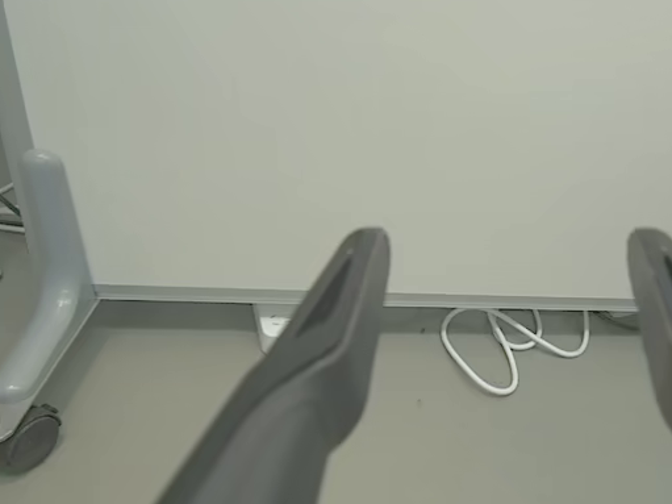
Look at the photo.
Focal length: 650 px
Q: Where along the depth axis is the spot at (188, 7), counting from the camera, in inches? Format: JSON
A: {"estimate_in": 24.5}
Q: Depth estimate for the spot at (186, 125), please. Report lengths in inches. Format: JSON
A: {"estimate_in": 27.3}
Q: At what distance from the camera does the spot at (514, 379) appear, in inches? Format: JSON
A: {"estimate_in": 30.2}
